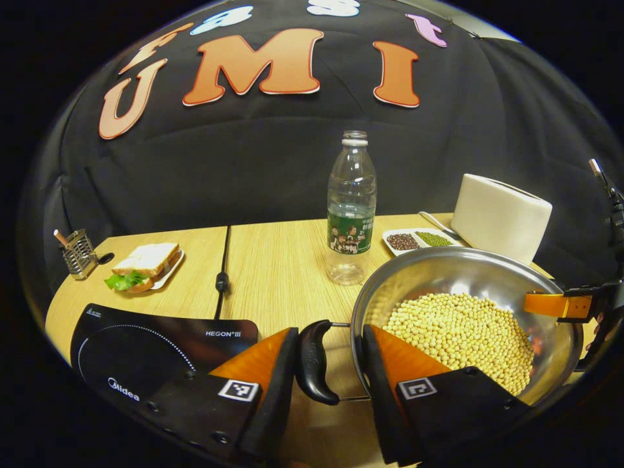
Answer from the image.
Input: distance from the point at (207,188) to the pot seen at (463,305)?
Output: The vector from the point at (207,188) to the pot seen at (463,305) has a length of 23.8 inches.
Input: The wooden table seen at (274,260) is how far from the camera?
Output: The wooden table seen at (274,260) is at a depth of 13.2 inches.
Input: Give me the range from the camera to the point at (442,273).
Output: The range from the camera to the point at (442,273) is 8.4 inches.
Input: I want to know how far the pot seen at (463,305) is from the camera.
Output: Looking through the camera, the pot seen at (463,305) is about 7.5 inches away.
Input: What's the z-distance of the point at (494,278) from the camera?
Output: The camera is separated from the point at (494,278) by 7.1 inches.
